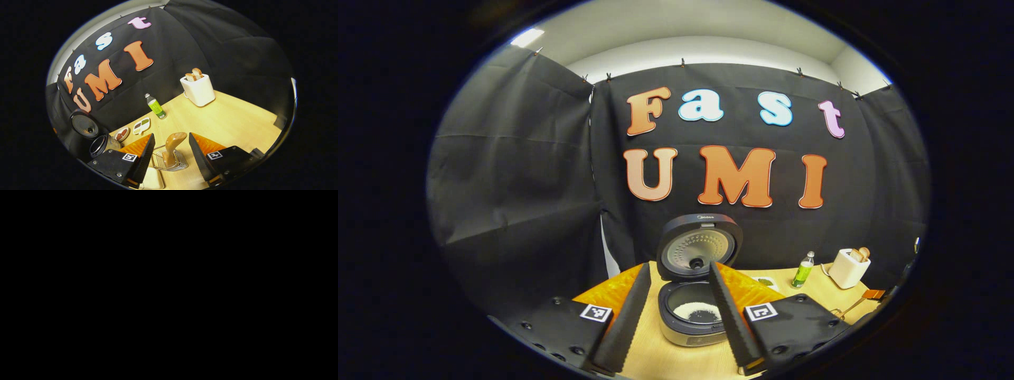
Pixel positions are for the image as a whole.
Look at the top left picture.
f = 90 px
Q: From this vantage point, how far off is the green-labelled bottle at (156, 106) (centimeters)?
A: 47.9 cm
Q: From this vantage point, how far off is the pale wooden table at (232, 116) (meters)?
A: 0.257 m
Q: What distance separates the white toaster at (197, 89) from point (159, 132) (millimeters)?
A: 318 mm
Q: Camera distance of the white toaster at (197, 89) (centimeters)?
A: 36.2 cm
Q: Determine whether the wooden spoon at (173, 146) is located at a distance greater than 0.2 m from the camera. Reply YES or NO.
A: NO
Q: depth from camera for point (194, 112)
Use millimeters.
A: 418 mm
